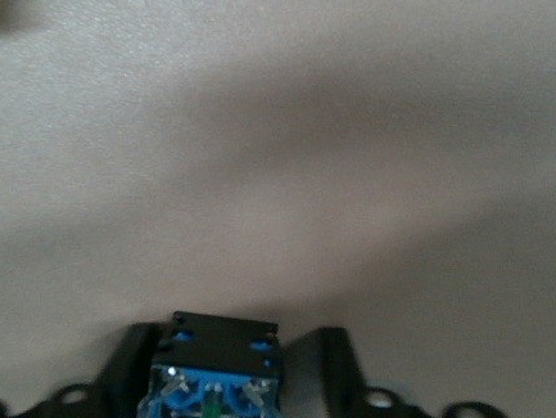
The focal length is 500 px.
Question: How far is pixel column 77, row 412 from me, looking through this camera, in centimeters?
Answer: 11.3 centimetres

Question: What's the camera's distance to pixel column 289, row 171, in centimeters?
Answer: 14.3 centimetres

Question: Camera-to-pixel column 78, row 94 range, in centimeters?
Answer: 13.7 centimetres

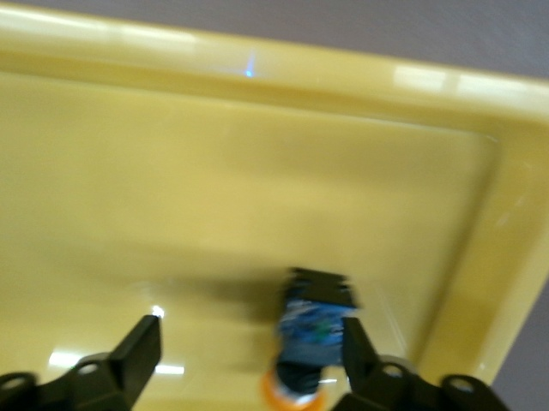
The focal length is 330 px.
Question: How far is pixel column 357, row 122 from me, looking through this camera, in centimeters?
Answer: 15.5 centimetres

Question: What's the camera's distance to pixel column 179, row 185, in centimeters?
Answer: 16.4 centimetres

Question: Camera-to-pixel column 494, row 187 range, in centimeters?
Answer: 16.8 centimetres

